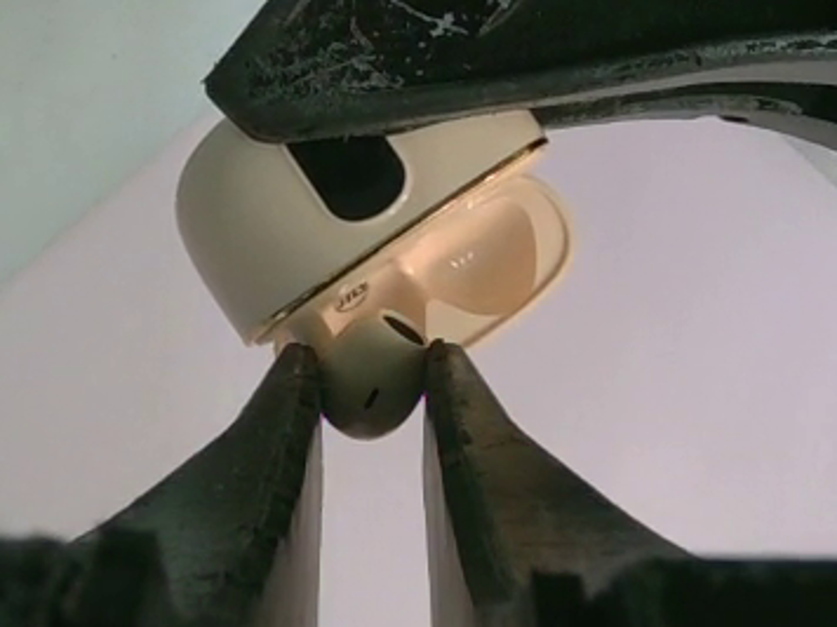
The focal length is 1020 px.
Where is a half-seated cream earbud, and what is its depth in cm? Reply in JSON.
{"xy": [398, 280], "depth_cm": 15.0}
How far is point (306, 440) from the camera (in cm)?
10.5
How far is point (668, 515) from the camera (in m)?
0.803
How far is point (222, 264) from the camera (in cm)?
14.4
